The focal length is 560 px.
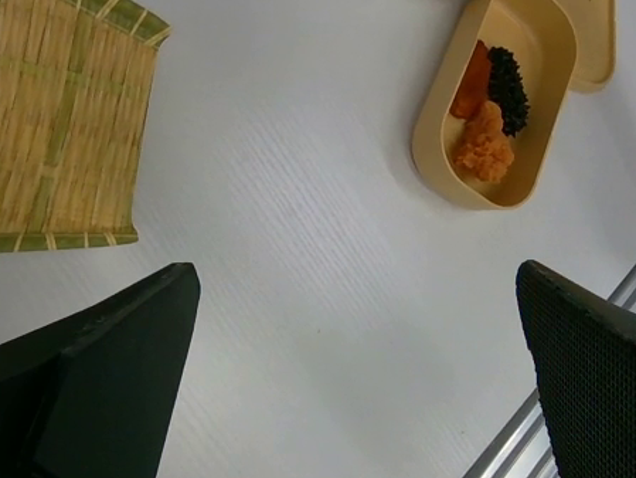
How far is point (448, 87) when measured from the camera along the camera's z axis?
0.397m

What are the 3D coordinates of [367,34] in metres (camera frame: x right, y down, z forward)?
(0.037, -0.152, 0.403)

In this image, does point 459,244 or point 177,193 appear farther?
point 459,244

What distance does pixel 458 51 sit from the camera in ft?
1.344

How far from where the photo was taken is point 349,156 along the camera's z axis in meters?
0.395

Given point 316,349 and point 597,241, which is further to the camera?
point 597,241

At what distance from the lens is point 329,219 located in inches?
15.27

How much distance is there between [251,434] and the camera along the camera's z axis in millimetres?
362

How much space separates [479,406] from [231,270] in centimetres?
23.4

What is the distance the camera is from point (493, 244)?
45.5cm

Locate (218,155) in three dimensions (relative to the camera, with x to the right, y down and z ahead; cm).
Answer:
(-6.3, -5.3, 35.4)

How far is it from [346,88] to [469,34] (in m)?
0.106

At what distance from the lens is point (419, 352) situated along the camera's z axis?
1.378 ft

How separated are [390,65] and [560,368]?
334 mm

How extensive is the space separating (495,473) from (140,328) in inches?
16.38

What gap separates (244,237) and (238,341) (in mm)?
66

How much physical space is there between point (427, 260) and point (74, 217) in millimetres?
250

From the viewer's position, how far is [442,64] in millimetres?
420

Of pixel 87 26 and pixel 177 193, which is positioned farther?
pixel 177 193

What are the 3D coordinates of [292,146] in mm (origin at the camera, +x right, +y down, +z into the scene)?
(-17, -63, 376)

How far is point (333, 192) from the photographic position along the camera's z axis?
0.389 meters

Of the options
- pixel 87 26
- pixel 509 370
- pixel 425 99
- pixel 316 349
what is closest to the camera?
pixel 87 26

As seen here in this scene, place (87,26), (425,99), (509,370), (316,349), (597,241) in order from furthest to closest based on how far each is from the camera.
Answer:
(597,241)
(509,370)
(425,99)
(316,349)
(87,26)
